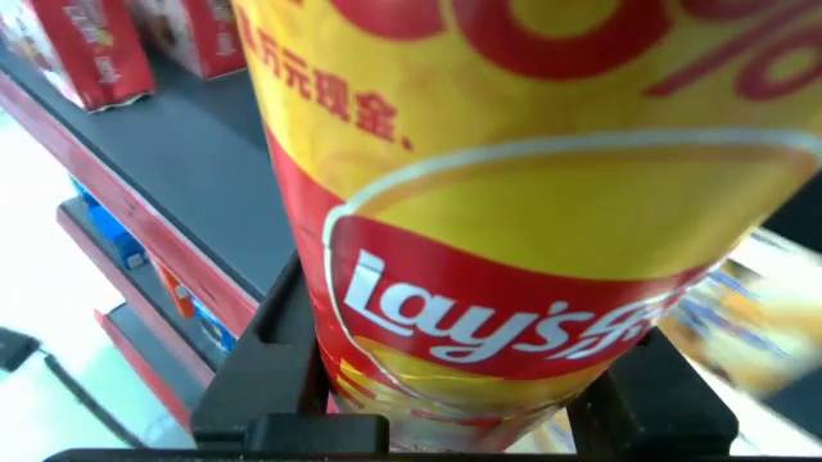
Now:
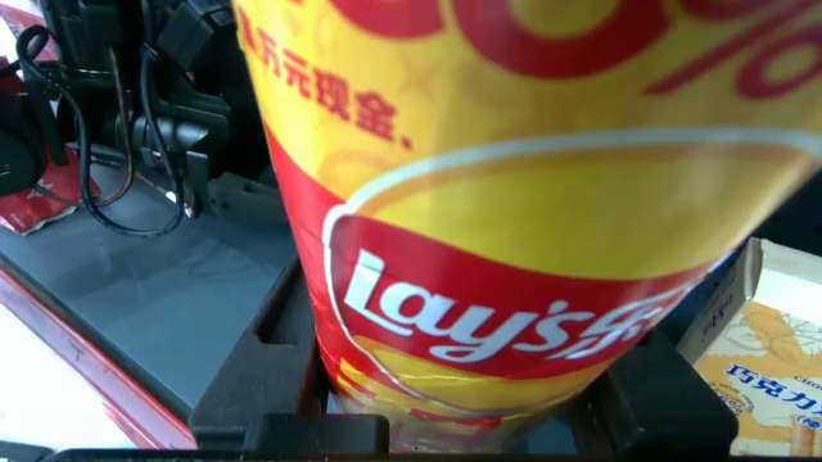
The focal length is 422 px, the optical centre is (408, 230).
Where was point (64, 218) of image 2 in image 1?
[121, 108]
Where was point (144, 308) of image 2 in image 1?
[187, 188]
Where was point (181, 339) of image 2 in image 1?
[216, 215]
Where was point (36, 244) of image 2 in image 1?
[97, 124]
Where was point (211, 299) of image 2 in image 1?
[242, 192]
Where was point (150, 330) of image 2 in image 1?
[191, 204]
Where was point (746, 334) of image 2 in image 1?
hidden
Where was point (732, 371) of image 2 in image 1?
hidden
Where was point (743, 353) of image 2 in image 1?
hidden
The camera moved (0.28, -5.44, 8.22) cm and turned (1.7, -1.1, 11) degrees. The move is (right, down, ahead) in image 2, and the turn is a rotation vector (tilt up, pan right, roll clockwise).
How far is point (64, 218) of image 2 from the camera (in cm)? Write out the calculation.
Same point in image 1: (121, 108)
Lens distortion: small
Corrected for the turn = (121, 108) rotated by (-1.7, 1.1, -11) degrees = (118, 178)
Parallax in x = 118 - 64 = 54 px
Pixels from centre = 118 - 408 = -290 px
Depth = (focal length * move right - pixels from centre * move ahead) / parallax = (422 * 0.28 - (-290) * 8.22) / 54 = (118.16 - (-2383.8)) / 54 = 2501.96 / 54 = 46.3 cm
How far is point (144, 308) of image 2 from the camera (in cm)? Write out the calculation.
Same point in image 1: (187, 188)
Lens distortion: small
Corrected for the turn = (187, 188) rotated by (-1.7, 1.1, -11) degrees = (195, 243)
Parallax in y = 243 - 308 = -65 px
Pixels from centre = 243 - 230 = 13 px
Depth = (focal length * move down - pixels from centre * move ahead) / parallax = (422 * (-5.44) - 13 * 8.22) / (-65) = (-2295.68 - 106.86) / (-65) = -2402.54 / (-65) = 37.0 cm
